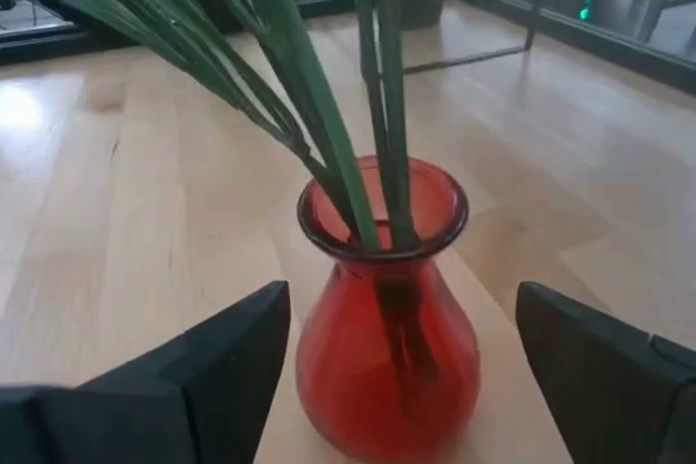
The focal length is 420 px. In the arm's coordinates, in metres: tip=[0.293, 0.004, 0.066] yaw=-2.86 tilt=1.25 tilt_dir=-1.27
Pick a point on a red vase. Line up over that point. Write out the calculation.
Red vase: at (388, 347)
Spot straight below the gripper: (412, 301)
Error right in the image ~ -0.007 m
Error up in the image ~ 0.002 m
Image right, in the arm's axes = (cos(yaw), sin(yaw)) = (cos(-2.86), sin(-2.86)) = (-0.961, -0.278)
Image up, in the arm's axes = (-sin(yaw), cos(yaw)) = (0.278, -0.961)
Move = error right * image right + error up * image up = -0.007 * (-0.961, -0.278) + 0.002 * (0.278, -0.961) = (0.007, 0.000) m
Target = tip + move = (0.293, 0.004) + (0.007, 0.000) = (0.300, 0.004) m
Length of the move = sqrt(0.007**2 + 0.000**2) = 0.007 m
Lined up before the move (within 0.02 m)? 0.007 < 0.02, so yes
